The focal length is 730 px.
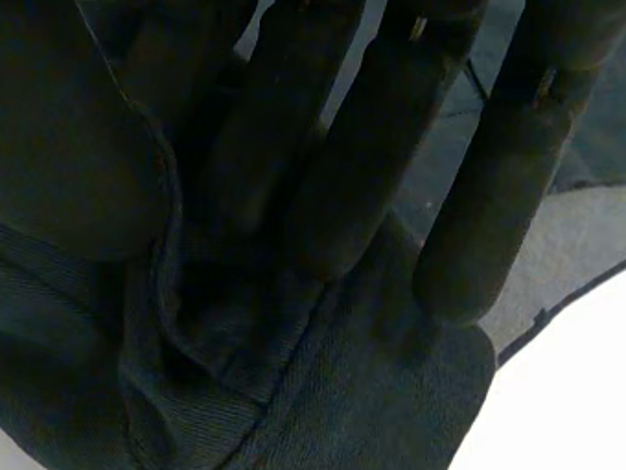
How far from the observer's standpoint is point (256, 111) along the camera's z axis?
0.407 ft

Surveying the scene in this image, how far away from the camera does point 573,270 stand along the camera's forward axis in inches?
10.60

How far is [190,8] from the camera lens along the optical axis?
0.125 meters

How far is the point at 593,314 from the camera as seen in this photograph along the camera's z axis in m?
0.263

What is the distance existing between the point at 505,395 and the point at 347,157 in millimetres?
124

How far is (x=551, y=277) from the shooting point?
261mm

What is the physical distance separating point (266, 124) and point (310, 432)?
52 millimetres

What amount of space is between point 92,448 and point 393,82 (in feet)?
0.261

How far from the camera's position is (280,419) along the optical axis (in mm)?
116

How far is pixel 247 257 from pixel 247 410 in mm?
27

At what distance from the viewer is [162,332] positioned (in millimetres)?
111

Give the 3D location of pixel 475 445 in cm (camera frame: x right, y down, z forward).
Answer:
(4.5, 5.9, 20.4)

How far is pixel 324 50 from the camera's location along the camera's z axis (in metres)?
0.128

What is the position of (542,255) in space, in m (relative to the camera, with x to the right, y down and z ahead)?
(0.079, 0.008, 0.264)

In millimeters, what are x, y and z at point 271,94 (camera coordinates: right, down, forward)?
(-7, -23, 124)

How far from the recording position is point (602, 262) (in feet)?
0.921
